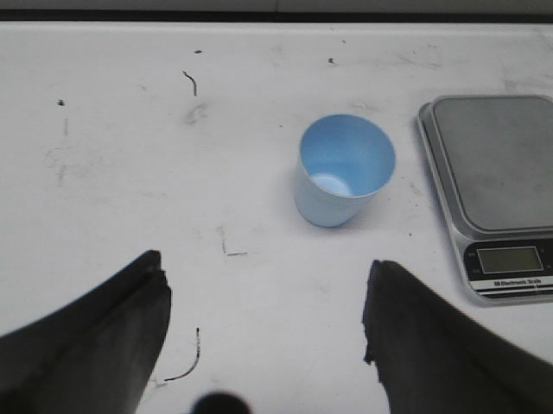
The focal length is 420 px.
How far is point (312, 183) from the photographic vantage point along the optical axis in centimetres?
31.5

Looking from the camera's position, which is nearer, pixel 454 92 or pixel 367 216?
pixel 367 216

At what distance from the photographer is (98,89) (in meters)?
0.428

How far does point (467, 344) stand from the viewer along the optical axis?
2.90 inches

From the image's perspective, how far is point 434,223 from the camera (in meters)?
0.395

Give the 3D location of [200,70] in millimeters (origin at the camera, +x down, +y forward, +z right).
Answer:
(-125, 452, -81)

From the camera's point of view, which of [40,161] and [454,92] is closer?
[40,161]

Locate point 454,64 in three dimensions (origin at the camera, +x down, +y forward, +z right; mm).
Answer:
(-143, 495, 205)

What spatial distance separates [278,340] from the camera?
1.091 ft

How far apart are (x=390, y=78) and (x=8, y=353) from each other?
46.6 centimetres

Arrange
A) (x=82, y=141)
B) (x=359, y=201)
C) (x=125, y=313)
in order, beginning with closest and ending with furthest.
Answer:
(x=125, y=313), (x=359, y=201), (x=82, y=141)

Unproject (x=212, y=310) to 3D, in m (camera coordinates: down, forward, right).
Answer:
(0.098, 0.338, -0.051)

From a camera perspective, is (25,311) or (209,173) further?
(209,173)

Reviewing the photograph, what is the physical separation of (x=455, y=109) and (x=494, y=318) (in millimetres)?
193

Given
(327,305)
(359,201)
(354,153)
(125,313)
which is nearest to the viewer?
(125,313)

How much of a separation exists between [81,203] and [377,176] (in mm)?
254

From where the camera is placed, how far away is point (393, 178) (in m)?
0.416

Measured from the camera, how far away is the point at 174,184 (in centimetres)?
38.6

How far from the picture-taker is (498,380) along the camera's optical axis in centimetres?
6.3

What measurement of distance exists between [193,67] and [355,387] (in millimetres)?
342

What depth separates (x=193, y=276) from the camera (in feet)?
1.145

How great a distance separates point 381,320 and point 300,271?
0.261 metres

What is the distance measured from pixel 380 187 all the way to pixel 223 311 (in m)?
0.158
